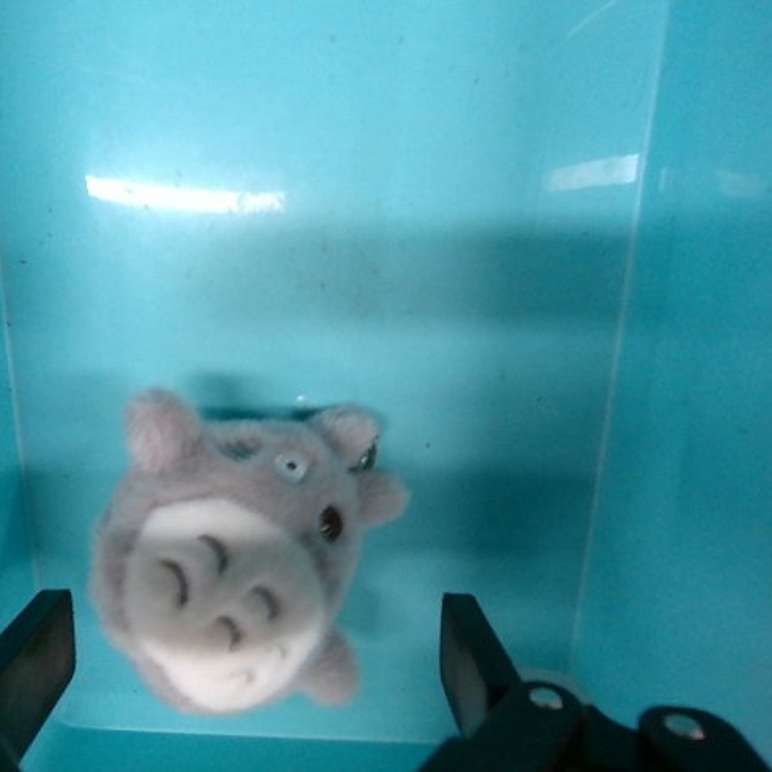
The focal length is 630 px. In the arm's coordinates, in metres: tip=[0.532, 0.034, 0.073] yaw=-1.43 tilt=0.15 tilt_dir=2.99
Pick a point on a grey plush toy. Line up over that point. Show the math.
Grey plush toy: pixel (235, 555)
Where the gripper would land: (258, 622)
Offset right in the image: about -0.006 m
Offset up in the image: about 0.017 m
Image right, in the arm's axes = (cos(yaw), sin(yaw)) = (cos(-1.43), sin(-1.43)) = (0.140, -0.990)
Image up, in the arm's axes = (-sin(yaw), cos(yaw)) = (0.990, 0.140)
Move = offset right * image right + offset up * image up = -0.006 * (0.140, -0.990) + 0.017 * (0.990, 0.140) = (0.016, 0.008) m
New position = tip + move = (0.532, 0.034) + (0.016, 0.008) = (0.548, 0.042) m
Distance to move = sqrt(0.016^2 + 0.008^2) = 0.018 m
Lined up before the move (within 0.02 m)? 0.018 < 0.02, so yes
